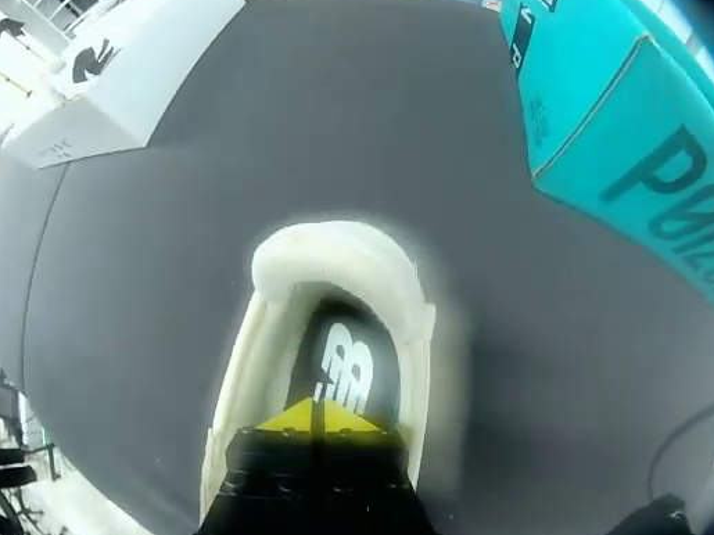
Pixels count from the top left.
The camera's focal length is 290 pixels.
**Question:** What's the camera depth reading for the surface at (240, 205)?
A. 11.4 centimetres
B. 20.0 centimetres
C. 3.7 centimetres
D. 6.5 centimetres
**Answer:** B

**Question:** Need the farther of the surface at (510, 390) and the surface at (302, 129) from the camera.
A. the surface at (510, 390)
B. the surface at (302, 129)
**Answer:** B

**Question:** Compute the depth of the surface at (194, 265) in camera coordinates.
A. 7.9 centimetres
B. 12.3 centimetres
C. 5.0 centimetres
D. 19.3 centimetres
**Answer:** D

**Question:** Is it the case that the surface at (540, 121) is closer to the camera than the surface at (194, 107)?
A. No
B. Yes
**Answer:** B

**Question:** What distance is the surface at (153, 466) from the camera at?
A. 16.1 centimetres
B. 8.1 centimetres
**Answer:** A

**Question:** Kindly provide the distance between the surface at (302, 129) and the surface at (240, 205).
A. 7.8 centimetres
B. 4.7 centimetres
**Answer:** A

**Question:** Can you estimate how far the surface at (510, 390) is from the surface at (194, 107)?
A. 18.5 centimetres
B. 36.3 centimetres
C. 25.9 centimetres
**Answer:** B

